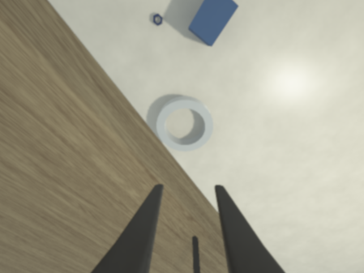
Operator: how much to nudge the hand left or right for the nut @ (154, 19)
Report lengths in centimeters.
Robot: Left: 5.2 cm
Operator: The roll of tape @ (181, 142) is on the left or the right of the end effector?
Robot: Left
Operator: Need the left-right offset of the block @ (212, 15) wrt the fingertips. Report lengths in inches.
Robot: Right: 1.1 in
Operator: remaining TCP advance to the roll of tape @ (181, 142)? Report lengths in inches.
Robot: ~8.2 in
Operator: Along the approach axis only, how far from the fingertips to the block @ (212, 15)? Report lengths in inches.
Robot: ~7.2 in
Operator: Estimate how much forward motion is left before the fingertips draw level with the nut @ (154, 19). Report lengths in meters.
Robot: ~0.216 m
